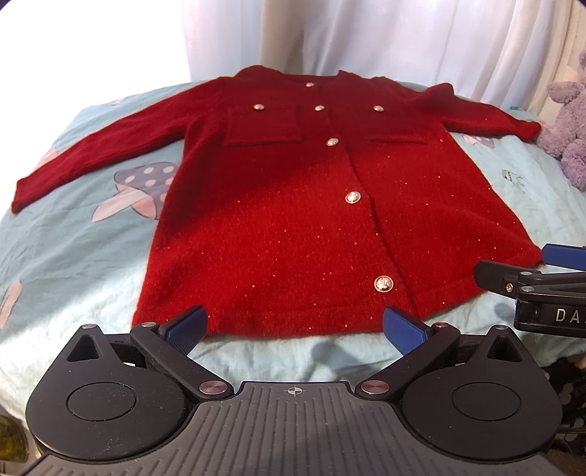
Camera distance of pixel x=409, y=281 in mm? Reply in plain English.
The depth of pixel x=409, y=281 is 259 mm.
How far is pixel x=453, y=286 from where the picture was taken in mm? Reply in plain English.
Along the camera's viewing axis, pixel x=453, y=286 is 254 mm out.
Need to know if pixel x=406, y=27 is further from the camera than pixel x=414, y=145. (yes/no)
yes
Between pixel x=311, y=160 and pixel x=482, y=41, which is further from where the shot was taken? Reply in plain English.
Of pixel x=482, y=41 and pixel x=311, y=160, the one farther from the camera is pixel x=482, y=41.
